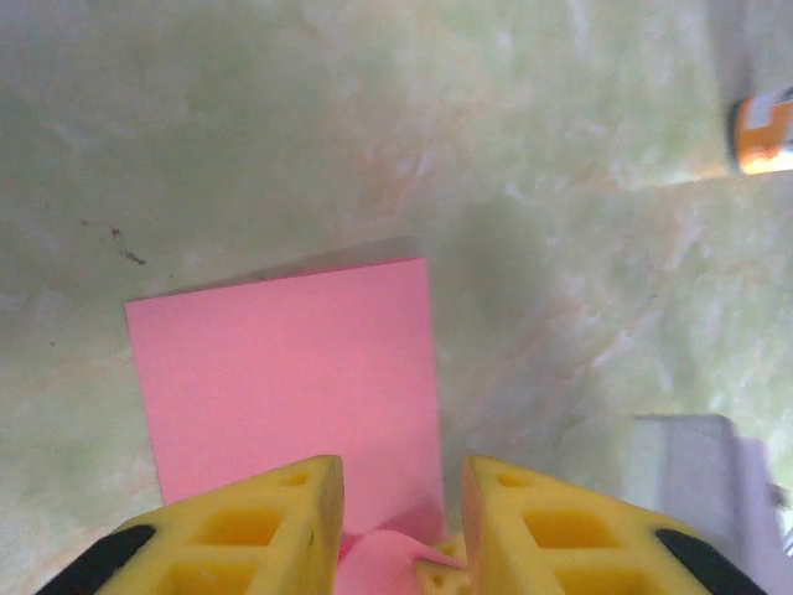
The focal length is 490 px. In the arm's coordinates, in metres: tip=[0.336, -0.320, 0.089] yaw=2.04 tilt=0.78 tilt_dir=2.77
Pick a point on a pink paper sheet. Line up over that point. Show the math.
Pink paper sheet: pixel (265, 374)
Spot straight below the gripper: (266, 385)
Gap right in the image ≈ -0.001 m
Gap up in the image ≈ 0.003 m
Image right, in the arm's axes = (cos(yaw), sin(yaw)) = (cos(2.04), sin(2.04)) = (-0.452, 0.892)
Image up, in the arm's axes = (-sin(yaw), cos(yaw)) = (-0.892, -0.452)
Move = gap right * image right + gap up * image up = -0.001 * (-0.452, 0.892) + 0.003 * (-0.892, -0.452) = (-0.002, -0.002) m
New position = tip + move = (0.336, -0.320) + (-0.002, -0.002) = (0.334, -0.322) m
Length of the move = sqrt((-0.002)^2 + (-0.002)^2) = 0.003 m
Lined up to begin with (within 0.02 m)? 0.003 < 0.02, so yes
